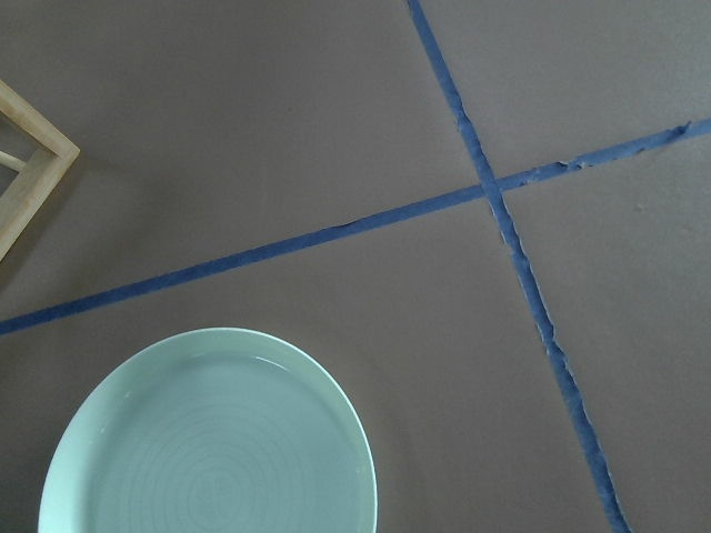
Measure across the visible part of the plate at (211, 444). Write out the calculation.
Real size ≈ 17.3 cm
Opposite edges: (66, 430), (363, 430)
Size in the image = 363 - 66 = 297 px
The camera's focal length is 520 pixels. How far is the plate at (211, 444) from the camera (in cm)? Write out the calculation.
Depth = focal length · real size / size in the image = 520 · 17.3 / 297 = 30.3 cm
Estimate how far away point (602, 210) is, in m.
0.315
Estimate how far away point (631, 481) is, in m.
0.263
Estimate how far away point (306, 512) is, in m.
0.281
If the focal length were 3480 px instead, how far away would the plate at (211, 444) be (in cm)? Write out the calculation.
Depth = focal length · real size / size in the image = 3480 · 17.3 / 297 = 202.7 cm
